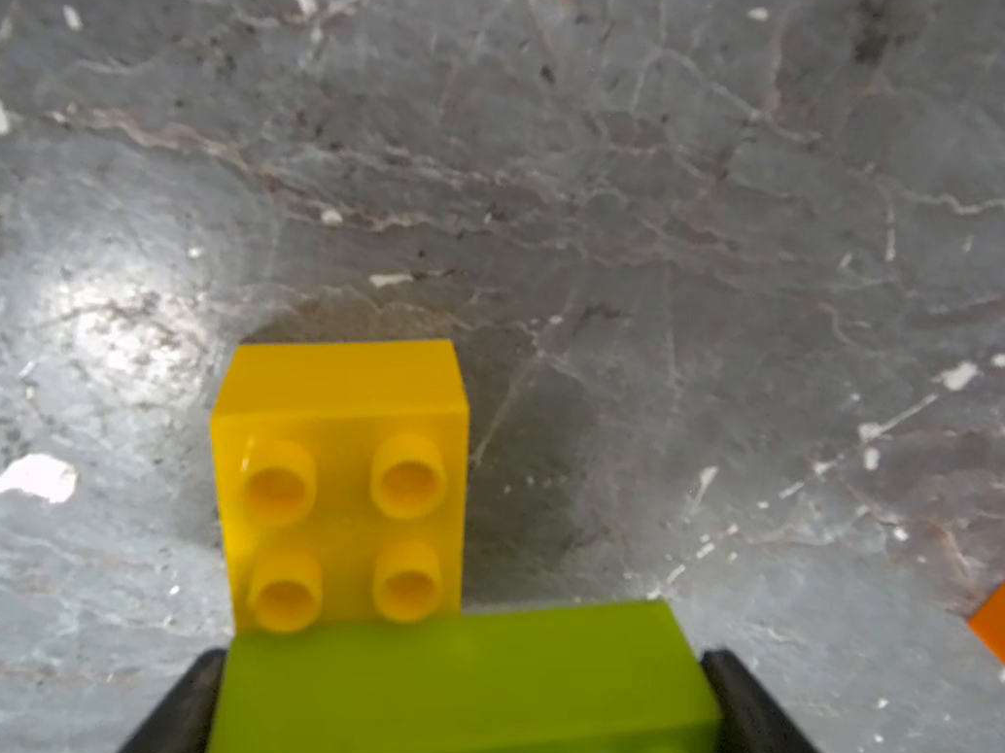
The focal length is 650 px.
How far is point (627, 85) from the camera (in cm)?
8.3
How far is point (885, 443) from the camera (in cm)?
11.2
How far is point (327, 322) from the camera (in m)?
0.089
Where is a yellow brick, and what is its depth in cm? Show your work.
Position in the image: (343, 493)
Edge pixels: (338, 344), (344, 624)
Apparent size = sqrt((344 - 338)^2 + (624 - 344)^2) = 280 px
Actual size: about 3.7 cm
Depth = focal length * actual size / apparent size = 650 * 3.7 / 280 = 8.6 cm
